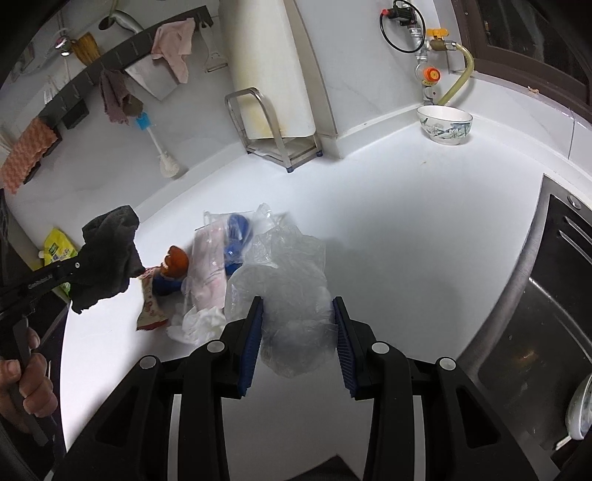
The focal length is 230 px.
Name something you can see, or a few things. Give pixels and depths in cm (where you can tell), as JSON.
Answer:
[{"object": "steel rack", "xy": [276, 126], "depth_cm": 33.1}, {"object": "crumpled clear plastic bag", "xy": [292, 292]}, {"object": "steel sink", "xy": [537, 315]}, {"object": "crumpled white tissue", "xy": [198, 324], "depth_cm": 19.3}, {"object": "patterned bowl", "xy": [446, 124], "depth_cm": 28.6}, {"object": "bottle brush", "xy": [159, 148], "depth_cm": 41.6}]

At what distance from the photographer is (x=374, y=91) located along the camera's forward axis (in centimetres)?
34.3

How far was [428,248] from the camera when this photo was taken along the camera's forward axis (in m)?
0.210

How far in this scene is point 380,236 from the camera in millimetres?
239

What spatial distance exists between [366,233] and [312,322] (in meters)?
0.166

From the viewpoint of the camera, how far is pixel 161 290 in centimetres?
26.5

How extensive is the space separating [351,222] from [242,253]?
140 mm

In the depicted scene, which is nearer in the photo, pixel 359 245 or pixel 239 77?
pixel 359 245

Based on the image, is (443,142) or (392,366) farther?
(443,142)

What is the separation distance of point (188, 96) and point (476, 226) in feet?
1.928

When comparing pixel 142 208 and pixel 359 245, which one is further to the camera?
pixel 142 208

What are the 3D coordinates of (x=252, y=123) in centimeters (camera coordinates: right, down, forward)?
(-9.5, -27.3, 41.9)

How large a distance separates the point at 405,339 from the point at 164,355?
25.1cm

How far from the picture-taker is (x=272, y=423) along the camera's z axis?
0.144 metres

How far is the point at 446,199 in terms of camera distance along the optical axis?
0.246 meters

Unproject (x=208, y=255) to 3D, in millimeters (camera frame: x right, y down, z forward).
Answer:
(-116, 4, 284)

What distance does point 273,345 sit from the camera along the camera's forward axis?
111 millimetres

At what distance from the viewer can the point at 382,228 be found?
9.70 inches
